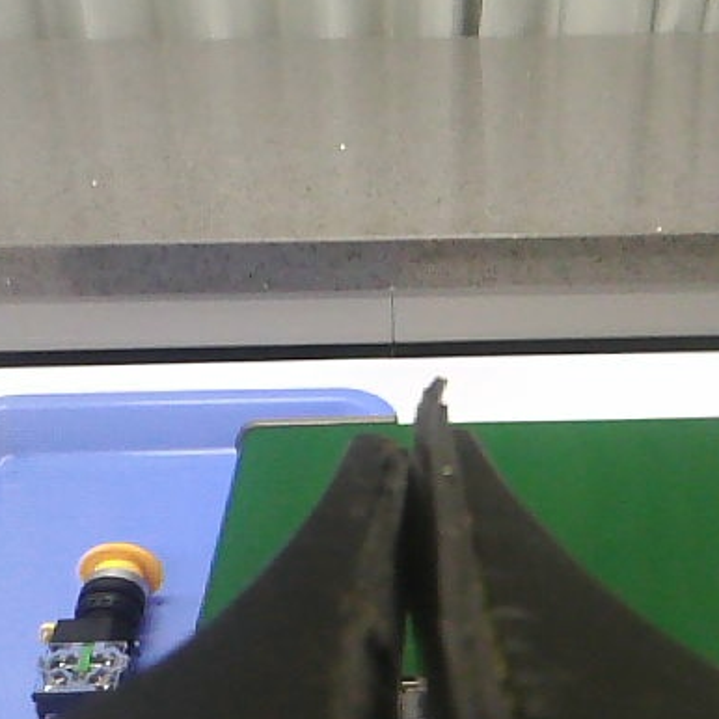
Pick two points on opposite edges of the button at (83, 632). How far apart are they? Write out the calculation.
Real span ≈ 3.8 cm
Endpoints: (50, 622), (139, 651)
Span in the image = √((139 - 50)² + (651 - 622)²) = 94 px
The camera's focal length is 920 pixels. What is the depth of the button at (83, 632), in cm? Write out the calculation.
Depth = focal length · real span / span in the image = 920 · 3.8 / 94 = 37.2 cm
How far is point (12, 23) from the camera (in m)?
1.08
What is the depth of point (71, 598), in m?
0.44
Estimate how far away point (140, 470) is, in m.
0.52
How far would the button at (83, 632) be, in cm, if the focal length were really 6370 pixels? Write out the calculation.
Depth = focal length · real span / span in the image = 6370 · 3.8 / 94 = 257.5 cm
